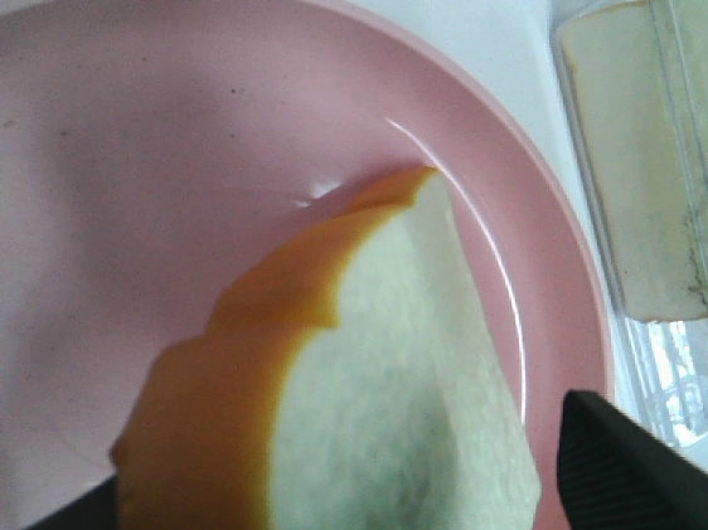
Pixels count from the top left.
On the wrist cam picture, the plate at [178, 135] is away from where the fingers aim, vertically, by 50 millimeters up.
To bring the tool in line with the plate at [178, 135], nudge it left.
Measured along the approach axis, the fingertips are short of the plate at [178, 135] by 54 millimeters.
